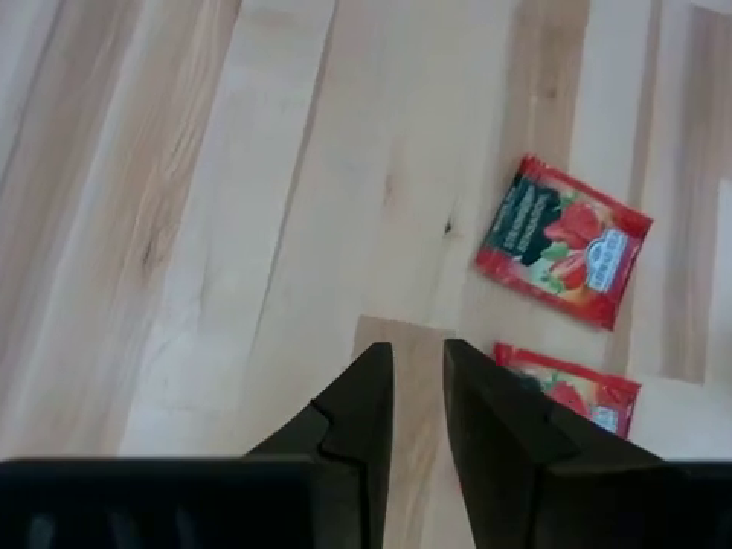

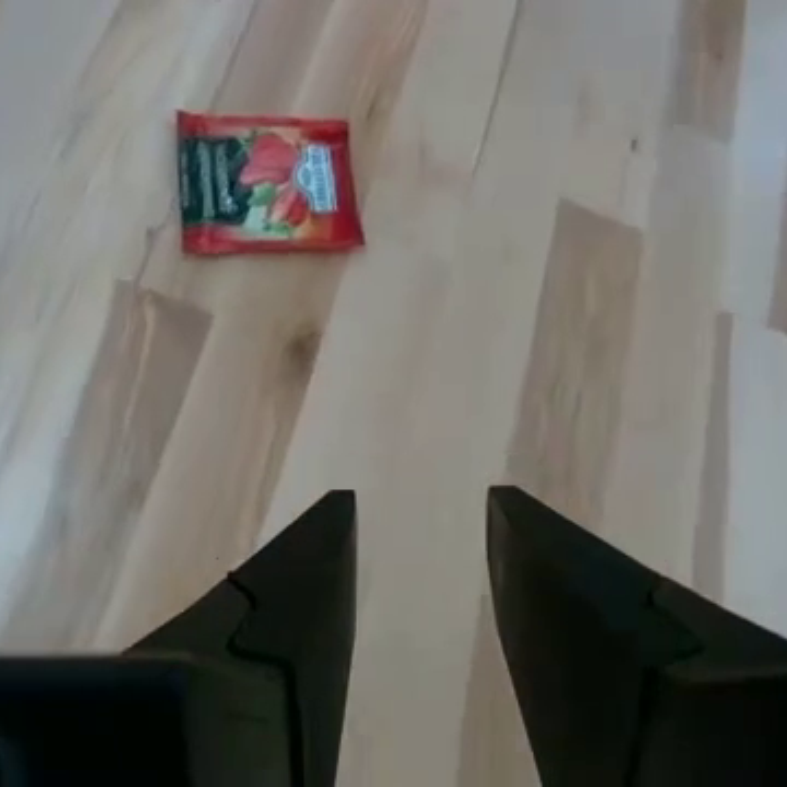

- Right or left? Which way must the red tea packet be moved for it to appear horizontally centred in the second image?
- right
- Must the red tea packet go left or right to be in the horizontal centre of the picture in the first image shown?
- left
